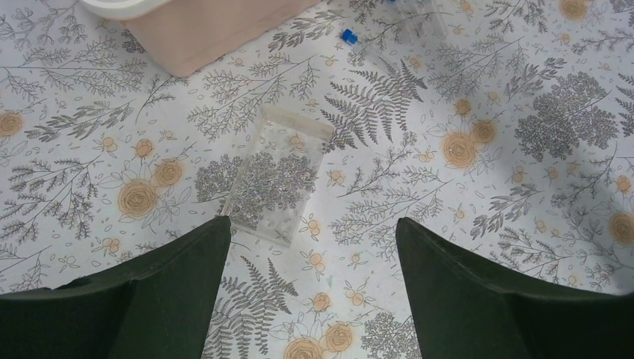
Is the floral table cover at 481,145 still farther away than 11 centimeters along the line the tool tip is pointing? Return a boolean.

true

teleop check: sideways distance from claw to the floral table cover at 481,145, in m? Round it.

Roughly 0.20 meters right.

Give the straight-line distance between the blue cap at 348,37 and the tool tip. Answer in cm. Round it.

That's about 32 centimeters.

